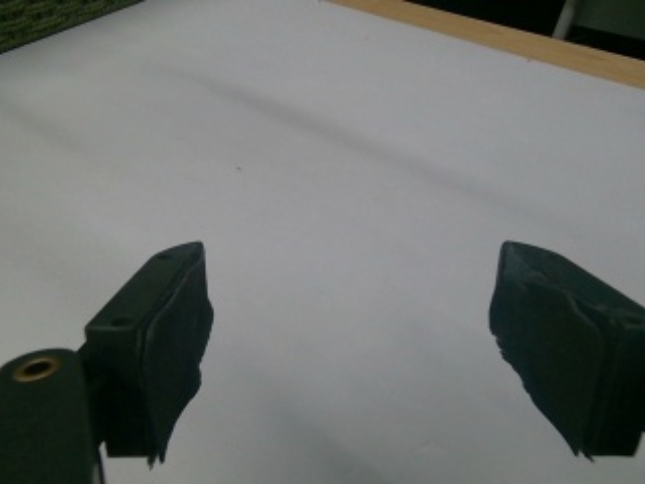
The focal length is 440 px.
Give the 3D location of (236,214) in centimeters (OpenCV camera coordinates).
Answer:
(-4.4, -1.4, 22.1)

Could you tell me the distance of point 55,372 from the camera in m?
0.063

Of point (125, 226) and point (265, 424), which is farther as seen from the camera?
point (125, 226)

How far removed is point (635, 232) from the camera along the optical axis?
22.0cm

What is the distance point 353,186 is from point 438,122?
8.5 cm

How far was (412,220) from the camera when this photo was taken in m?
0.222

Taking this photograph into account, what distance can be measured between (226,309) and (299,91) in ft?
0.588

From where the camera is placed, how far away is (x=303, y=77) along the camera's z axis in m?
0.315

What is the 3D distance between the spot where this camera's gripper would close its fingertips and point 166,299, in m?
0.051

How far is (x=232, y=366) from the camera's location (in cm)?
16.7

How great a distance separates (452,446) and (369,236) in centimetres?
9.8

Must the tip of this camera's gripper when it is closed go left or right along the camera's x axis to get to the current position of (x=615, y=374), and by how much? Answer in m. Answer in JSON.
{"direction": "right", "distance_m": 0.038}

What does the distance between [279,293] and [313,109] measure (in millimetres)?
146

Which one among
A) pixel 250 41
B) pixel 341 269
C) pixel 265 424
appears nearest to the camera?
pixel 265 424

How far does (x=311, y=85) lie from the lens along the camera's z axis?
0.308 metres

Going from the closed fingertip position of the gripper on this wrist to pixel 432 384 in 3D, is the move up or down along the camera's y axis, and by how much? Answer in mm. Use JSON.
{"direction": "down", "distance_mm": 47}

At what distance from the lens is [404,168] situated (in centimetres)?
24.9

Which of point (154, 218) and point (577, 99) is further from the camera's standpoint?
point (577, 99)

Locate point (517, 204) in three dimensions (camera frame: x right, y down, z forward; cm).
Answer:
(10.2, -2.0, 23.2)

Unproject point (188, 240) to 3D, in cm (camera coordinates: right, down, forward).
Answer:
(-6.4, 0.0, 20.9)

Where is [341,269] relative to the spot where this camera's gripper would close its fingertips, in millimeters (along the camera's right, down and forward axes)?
(3, 6, 87)

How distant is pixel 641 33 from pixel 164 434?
5.771 feet

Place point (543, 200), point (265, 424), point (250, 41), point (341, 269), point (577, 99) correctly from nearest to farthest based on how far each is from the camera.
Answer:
point (265, 424)
point (341, 269)
point (543, 200)
point (577, 99)
point (250, 41)

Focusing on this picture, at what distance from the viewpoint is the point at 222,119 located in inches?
10.94

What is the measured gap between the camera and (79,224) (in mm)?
214

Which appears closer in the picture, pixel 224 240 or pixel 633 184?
pixel 224 240

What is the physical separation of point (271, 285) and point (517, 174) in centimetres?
15.3
